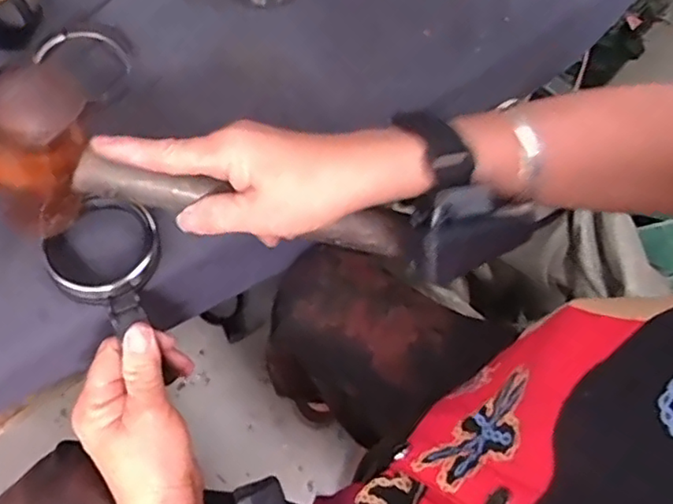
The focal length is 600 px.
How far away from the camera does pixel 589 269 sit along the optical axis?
700 millimetres

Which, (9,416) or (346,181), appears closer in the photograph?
(346,181)

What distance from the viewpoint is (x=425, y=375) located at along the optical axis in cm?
47.3

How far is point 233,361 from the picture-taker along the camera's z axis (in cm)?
85.2

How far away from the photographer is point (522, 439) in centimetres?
30.4

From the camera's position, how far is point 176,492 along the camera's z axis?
345 mm

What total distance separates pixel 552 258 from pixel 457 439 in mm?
398

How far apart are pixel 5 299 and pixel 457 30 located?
41.0 cm

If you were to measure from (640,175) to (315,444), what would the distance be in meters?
0.608

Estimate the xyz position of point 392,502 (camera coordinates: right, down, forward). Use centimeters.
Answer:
(2.9, 13.8, 35.8)

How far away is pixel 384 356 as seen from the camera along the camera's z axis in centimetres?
47.3

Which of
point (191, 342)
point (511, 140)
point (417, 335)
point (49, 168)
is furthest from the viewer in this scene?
point (191, 342)

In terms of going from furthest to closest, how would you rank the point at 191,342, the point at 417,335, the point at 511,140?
the point at 191,342, the point at 417,335, the point at 511,140

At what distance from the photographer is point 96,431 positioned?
34.8 centimetres

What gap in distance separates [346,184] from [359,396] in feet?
0.765

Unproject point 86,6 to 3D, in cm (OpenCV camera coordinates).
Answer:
(-21.3, -20.9, 47.3)

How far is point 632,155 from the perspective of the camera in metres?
0.338

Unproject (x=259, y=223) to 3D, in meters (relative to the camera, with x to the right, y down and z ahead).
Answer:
(-0.043, -0.016, 0.328)

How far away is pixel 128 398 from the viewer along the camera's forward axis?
35.2 cm

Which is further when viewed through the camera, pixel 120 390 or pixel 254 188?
pixel 120 390

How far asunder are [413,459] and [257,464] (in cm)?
49.9

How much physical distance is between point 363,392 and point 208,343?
0.400 metres

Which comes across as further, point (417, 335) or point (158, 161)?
point (417, 335)
